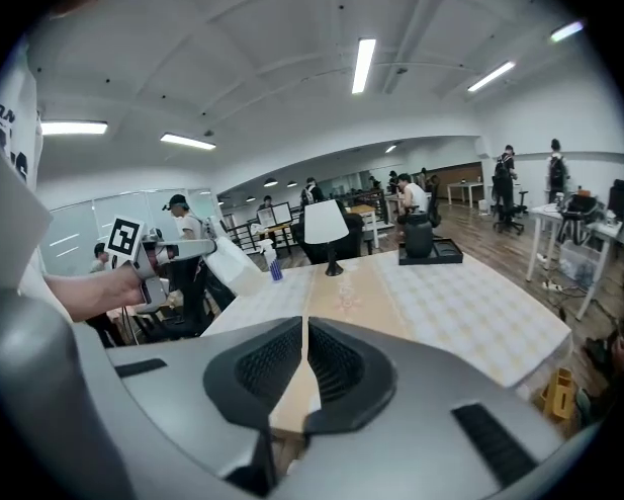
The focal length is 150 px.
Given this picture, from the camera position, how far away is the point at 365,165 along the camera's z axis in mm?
4367

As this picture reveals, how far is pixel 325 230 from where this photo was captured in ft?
2.19

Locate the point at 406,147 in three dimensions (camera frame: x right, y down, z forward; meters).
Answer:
(3.053, -3.260, 3.910)

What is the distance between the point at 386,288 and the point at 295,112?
421.2 centimetres

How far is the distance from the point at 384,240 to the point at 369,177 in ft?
8.53

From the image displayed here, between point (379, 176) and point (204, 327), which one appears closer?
point (204, 327)

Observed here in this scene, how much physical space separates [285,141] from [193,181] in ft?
8.80

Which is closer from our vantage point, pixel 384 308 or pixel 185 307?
pixel 384 308

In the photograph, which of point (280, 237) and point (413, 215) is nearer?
point (413, 215)

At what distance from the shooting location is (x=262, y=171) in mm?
3605

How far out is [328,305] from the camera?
0.56m

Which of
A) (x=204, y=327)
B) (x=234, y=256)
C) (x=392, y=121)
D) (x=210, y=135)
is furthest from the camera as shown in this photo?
(x=392, y=121)

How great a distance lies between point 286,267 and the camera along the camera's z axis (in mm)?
2969

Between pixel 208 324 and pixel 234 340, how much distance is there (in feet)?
5.29

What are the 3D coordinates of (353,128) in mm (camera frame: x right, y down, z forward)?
(985, -2813, 2911)

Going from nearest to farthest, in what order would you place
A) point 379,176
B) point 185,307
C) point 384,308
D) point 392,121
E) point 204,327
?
point 384,308, point 185,307, point 204,327, point 392,121, point 379,176

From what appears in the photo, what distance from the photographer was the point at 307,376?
0.31 metres

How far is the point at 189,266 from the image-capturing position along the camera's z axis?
25.2 centimetres

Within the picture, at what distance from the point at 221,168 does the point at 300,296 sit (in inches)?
185.35

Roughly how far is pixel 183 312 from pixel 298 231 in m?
1.18

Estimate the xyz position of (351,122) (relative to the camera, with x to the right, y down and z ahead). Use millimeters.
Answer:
(940, -2932, 2869)

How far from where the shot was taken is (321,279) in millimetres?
753

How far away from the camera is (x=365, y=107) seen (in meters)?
2.66
